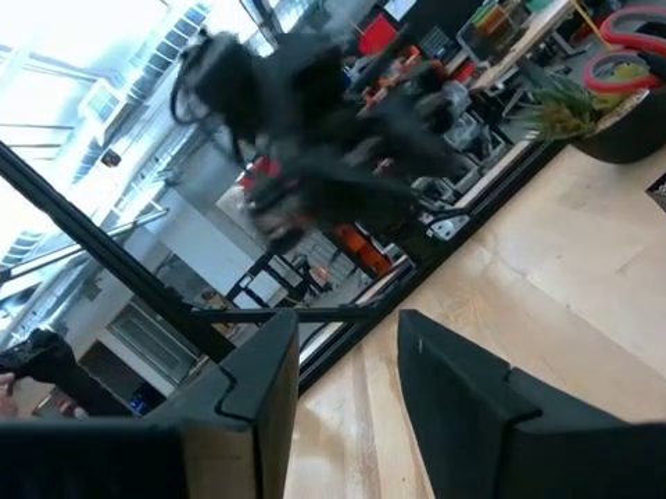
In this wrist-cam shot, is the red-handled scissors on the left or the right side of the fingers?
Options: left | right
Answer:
right
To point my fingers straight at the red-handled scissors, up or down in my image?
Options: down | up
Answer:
up
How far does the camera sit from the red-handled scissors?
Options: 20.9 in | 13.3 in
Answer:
13.3 in
